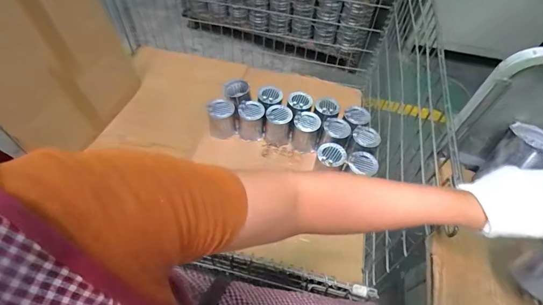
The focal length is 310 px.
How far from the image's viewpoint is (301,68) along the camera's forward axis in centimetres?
173.2

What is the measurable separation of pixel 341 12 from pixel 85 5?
1122 mm

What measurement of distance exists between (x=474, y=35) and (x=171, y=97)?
1.714m

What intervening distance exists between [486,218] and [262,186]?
10.11 inches

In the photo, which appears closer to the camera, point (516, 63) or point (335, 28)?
point (516, 63)

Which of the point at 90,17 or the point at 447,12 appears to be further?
the point at 447,12

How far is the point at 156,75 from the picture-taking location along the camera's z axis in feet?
4.546

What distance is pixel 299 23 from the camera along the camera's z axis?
1.710 metres

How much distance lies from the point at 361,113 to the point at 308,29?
0.893 m

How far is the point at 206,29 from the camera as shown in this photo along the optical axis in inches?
79.46

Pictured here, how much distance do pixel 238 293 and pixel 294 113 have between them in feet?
2.070

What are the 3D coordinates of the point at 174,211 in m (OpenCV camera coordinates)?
(-0.072, 0.044, 0.232)

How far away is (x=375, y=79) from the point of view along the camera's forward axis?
1.359m

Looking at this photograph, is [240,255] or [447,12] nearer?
[240,255]

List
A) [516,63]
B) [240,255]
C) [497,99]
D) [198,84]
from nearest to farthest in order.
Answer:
[516,63] → [497,99] → [240,255] → [198,84]

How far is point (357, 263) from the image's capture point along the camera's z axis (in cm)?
91.7

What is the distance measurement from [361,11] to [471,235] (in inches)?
51.72

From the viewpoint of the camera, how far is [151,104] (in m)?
1.465

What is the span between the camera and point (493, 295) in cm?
44.8

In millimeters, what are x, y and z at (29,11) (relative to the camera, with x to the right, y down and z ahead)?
(-807, -470, 1036)

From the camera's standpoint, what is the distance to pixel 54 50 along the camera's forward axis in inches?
45.22

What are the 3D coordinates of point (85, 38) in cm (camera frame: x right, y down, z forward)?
(-67.5, -41.2, 112.7)

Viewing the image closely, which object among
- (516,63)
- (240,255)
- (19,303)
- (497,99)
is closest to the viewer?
(19,303)
